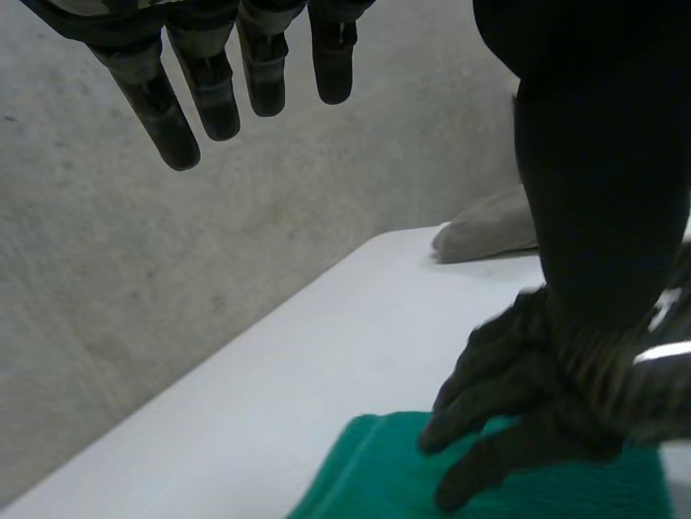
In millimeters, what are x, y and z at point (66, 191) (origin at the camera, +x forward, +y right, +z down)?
(575, -383, -97)

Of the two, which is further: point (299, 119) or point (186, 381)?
point (299, 119)

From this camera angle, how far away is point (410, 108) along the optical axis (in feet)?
3.761

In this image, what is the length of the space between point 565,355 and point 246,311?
65.1 cm

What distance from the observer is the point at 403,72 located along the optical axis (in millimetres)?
1129

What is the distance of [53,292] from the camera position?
559 mm

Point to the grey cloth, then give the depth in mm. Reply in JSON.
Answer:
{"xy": [491, 227], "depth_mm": 615}

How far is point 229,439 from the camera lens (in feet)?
1.515

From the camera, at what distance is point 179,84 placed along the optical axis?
693 mm

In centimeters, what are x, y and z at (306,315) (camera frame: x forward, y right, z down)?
(71.7, -6.8, 8.8)

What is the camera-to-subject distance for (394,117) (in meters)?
1.095

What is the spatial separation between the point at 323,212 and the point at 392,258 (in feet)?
0.636

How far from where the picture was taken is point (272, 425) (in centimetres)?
45.6

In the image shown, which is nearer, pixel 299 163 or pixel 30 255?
pixel 30 255

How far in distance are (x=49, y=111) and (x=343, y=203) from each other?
0.556 metres

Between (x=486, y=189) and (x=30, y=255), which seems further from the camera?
(x=486, y=189)

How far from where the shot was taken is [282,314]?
76.9 cm

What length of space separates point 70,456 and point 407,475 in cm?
50.0

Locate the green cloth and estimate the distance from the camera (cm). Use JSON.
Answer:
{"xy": [373, 476], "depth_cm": 31.6}
